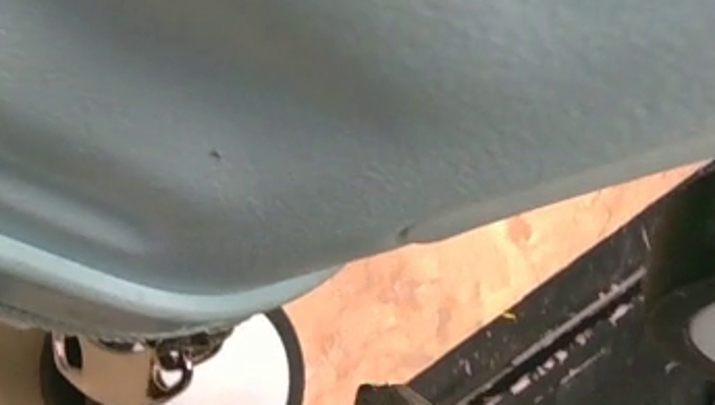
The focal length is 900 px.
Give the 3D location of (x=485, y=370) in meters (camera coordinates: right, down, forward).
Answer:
(0.045, 0.062, 0.334)

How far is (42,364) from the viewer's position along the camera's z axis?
0.742 feet

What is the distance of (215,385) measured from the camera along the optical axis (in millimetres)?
203

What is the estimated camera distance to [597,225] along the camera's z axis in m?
0.393

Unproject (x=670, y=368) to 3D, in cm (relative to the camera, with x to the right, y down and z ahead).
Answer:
(12.9, 7.1, 39.8)

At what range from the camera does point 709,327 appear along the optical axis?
105 mm

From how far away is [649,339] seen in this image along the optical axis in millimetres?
394

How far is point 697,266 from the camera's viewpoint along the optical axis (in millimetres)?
96

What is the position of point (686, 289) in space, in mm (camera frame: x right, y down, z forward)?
(33, 9, 97)

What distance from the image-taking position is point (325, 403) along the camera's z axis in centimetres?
28.7

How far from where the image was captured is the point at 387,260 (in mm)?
315

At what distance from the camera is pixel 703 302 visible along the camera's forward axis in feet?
0.326
